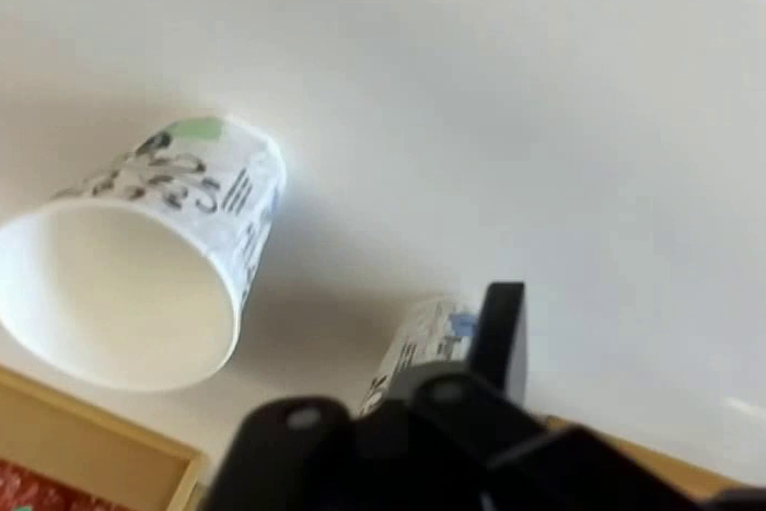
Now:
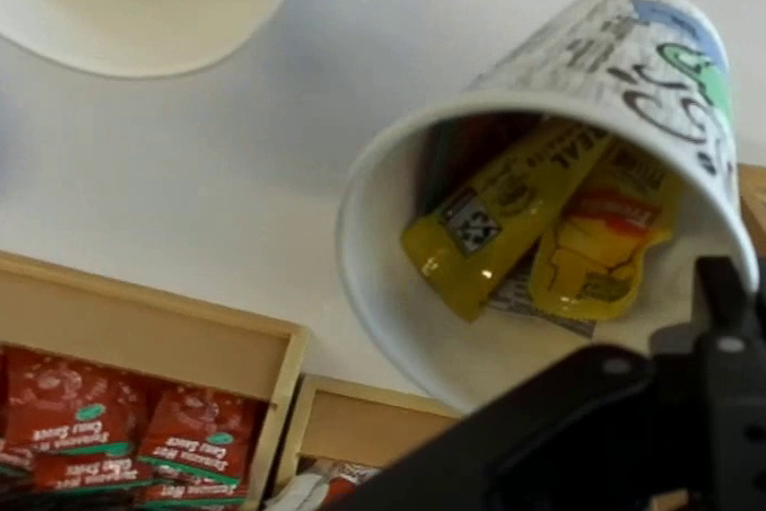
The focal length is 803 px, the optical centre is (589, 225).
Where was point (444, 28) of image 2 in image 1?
[357, 289]
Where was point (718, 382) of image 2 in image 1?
on the gripper
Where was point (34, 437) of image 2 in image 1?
out of view
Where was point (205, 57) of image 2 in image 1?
[161, 377]
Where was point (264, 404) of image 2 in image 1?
out of view
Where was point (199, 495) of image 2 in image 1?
out of view
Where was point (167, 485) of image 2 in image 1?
out of view
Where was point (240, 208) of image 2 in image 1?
hidden
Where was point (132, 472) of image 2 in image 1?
out of view
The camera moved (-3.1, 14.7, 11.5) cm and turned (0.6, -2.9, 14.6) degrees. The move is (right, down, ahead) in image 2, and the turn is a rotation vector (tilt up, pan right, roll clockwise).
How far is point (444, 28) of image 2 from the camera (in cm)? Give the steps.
Same point in image 1: (357, 289)
Lens distortion: small
Corrected for the turn = (357, 289) rotated by (-0.6, 2.9, -14.6) degrees = (424, 347)
Parallax in y = 347 - 28 = 319 px
Pixels from centre = 347 - 225 = 122 px
Depth = (focal length × move down - pixels from centre × move ahead) / parallax = (803 × 14.7 - 122 × 11.5) / 319 = (11804.1 - 1403) / 319 = 10401.1 / 319 = 32.6 cm
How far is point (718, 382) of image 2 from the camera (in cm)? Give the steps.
Same point in image 1: it moves with the camera, so can't triangulate
Estimated depth ≈ 11.5 cm
